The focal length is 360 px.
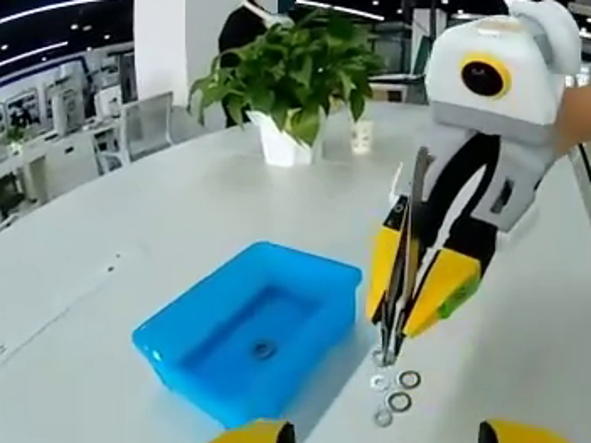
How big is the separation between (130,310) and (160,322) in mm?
122

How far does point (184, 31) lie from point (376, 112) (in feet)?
7.35

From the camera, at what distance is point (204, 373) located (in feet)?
0.90

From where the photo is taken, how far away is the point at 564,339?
0.24m

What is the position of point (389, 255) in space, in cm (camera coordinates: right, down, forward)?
(4.8, 1.7, 17.5)

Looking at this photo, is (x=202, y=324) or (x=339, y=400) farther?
(x=202, y=324)

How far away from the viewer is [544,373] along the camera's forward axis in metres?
0.22

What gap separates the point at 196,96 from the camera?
68.4 centimetres

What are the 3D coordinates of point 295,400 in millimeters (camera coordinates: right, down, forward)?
(-5, 132, 243)

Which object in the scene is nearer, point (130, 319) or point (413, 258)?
point (413, 258)

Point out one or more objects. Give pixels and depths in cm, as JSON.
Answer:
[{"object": "potted plant", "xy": [288, 113], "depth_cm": 66.5}]

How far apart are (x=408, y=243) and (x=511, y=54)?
0.11 meters

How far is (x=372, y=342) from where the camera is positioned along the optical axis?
28.7cm

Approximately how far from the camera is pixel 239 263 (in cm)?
34.2

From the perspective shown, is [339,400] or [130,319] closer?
[339,400]

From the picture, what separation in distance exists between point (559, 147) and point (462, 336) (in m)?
0.18

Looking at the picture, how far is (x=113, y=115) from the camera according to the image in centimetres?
284.5

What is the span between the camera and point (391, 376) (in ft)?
0.82
